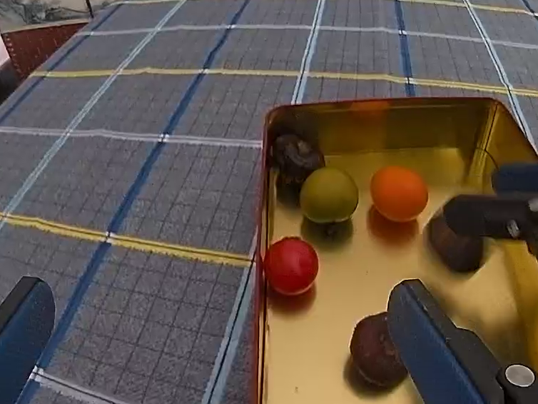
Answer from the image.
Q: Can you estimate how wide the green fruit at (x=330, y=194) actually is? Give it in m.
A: 0.036
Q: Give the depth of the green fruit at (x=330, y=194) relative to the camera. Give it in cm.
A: 25.8
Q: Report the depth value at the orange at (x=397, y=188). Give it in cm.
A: 25.3
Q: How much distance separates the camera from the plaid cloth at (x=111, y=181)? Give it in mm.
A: 343
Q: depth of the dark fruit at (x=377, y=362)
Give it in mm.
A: 179
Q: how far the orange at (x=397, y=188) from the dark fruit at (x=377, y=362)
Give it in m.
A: 0.112
